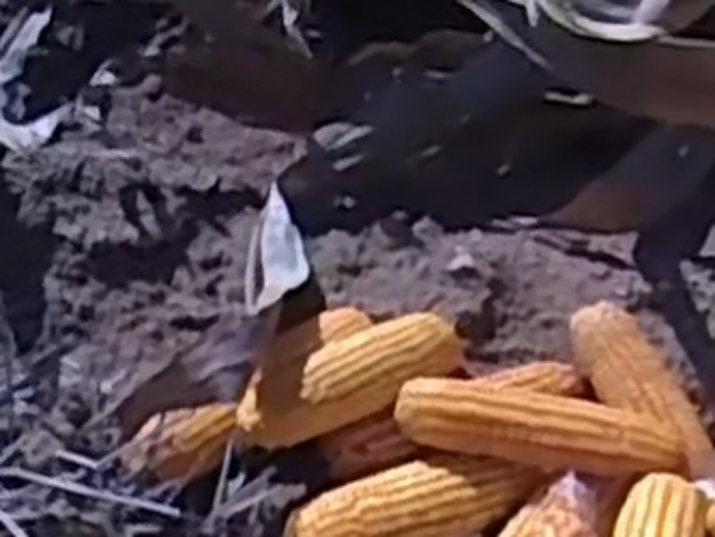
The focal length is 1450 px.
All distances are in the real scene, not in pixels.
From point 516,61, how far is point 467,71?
0.039 metres

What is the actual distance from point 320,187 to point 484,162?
0.132 metres

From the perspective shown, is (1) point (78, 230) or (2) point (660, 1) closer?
(2) point (660, 1)

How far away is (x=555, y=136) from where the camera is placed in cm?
117.6

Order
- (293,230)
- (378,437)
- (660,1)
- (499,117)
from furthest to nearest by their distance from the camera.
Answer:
1. (499,117)
2. (293,230)
3. (378,437)
4. (660,1)

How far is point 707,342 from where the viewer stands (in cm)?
97.3

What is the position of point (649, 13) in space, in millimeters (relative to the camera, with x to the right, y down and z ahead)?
(172, -150, 863)

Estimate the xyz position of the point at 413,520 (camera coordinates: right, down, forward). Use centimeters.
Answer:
(3.3, 15.3, 89.0)

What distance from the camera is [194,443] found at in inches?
36.13

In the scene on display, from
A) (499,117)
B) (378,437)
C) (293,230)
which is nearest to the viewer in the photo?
(378,437)

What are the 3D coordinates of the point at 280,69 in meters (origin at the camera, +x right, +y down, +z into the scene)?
(-0.059, -0.153, 1.109)

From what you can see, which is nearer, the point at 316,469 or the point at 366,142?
the point at 316,469

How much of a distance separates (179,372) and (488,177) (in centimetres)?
39.0

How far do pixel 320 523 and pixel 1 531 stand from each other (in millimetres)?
208

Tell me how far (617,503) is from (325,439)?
0.184 m

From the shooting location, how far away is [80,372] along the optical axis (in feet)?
3.463

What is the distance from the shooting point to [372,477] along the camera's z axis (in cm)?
90.5

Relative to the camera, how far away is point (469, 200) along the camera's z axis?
3.838ft

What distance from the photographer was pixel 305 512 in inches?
34.93

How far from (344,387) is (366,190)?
252mm

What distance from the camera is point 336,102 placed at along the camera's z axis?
3.694 ft

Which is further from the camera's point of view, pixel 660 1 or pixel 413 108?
pixel 413 108

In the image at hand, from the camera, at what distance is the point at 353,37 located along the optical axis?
50.01 inches
